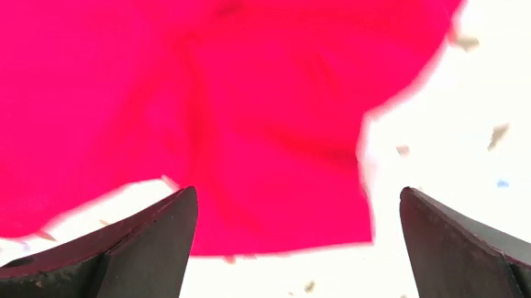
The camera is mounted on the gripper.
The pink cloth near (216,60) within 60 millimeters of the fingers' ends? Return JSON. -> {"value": false}
